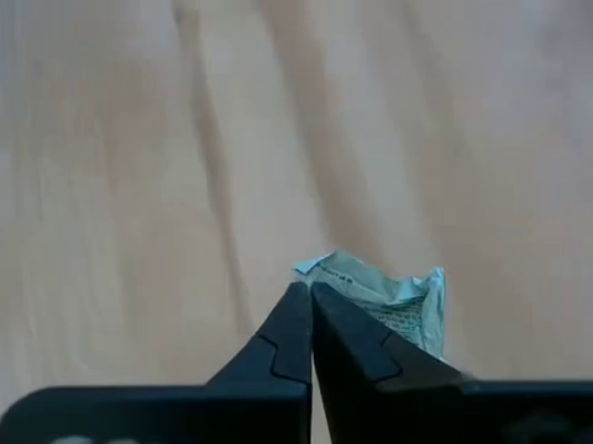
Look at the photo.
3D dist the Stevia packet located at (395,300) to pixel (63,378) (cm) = 14.3
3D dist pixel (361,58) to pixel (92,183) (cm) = 14.6
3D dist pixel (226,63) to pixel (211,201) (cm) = 7.4
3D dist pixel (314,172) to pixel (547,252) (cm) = 10.8
